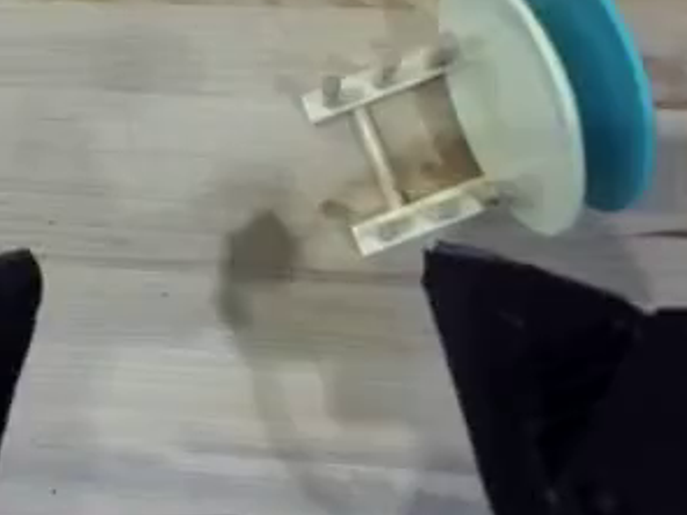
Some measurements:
[INFO] the rack located at (400, 156) distance to camera: 42 cm
[INFO] the cream plate located at (511, 98) depth from viewpoint: 35 cm
[INFO] far object point (646, 165) vs point (203, 235): point (203, 235)
[INFO] farther from lens, point (124, 495) or point (623, 100): point (124, 495)
[INFO] point (546, 221) depth (from camera): 36 cm
[INFO] point (142, 363) range from camera: 42 cm
[INFO] depth to point (356, 235): 41 cm
